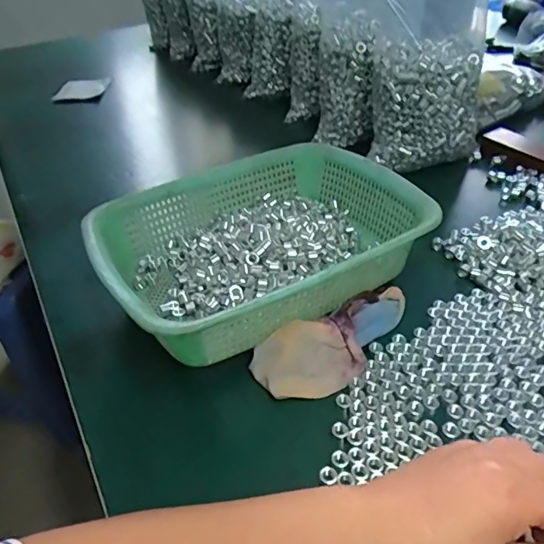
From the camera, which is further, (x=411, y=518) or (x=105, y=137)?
(x=105, y=137)

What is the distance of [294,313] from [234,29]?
0.649 m

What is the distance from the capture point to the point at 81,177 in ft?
3.353

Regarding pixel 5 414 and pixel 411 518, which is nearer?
pixel 411 518

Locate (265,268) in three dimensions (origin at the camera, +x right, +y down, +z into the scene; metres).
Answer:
(-0.006, -0.003, 0.457)

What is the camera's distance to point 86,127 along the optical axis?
949mm

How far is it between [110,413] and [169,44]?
2.925 feet

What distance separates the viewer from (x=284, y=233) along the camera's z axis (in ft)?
1.604

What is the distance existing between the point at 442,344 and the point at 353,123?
0.385 meters

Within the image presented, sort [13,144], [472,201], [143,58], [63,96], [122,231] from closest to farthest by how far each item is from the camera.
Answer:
[122,231]
[472,201]
[13,144]
[63,96]
[143,58]

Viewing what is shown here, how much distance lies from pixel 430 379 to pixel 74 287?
0.356 meters

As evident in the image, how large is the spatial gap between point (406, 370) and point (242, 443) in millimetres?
145

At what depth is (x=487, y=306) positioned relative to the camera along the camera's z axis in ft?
1.485

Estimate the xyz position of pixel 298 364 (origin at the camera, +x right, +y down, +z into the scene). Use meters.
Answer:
(0.022, 0.075, 0.397)

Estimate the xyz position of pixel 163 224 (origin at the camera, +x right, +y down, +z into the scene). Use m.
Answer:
(-0.115, -0.051, 0.521)

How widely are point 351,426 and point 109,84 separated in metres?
0.892

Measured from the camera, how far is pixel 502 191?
2.005ft

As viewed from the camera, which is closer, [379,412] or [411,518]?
[411,518]

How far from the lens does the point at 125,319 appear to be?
45.9 cm

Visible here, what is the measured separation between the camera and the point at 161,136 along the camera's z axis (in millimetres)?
1181

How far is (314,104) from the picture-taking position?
30.62 inches

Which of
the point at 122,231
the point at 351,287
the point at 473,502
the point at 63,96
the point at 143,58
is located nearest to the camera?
the point at 473,502

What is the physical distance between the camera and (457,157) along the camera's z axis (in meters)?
0.653
